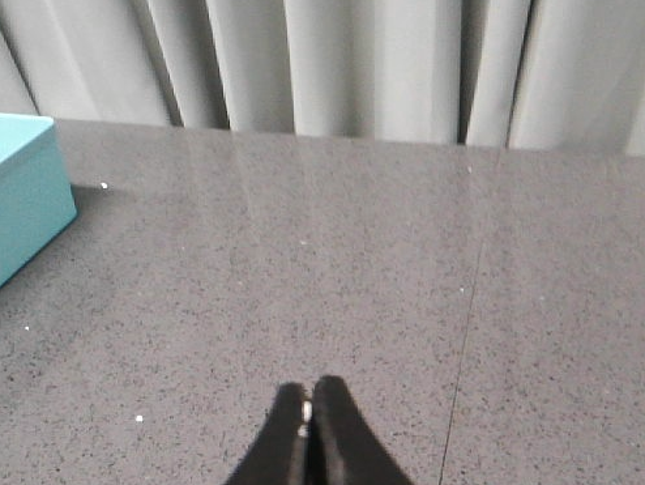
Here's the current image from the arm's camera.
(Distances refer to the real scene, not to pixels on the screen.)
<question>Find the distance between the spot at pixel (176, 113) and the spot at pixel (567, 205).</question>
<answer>48.1 cm</answer>
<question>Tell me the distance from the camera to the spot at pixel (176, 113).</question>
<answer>81.3 cm</answer>
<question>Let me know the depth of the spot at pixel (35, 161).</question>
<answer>57.1 cm</answer>
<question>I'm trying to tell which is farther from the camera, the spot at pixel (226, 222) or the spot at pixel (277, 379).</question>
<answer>the spot at pixel (226, 222)</answer>
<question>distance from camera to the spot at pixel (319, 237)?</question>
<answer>58.6 cm</answer>
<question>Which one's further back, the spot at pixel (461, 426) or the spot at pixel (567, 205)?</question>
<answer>the spot at pixel (567, 205)</answer>
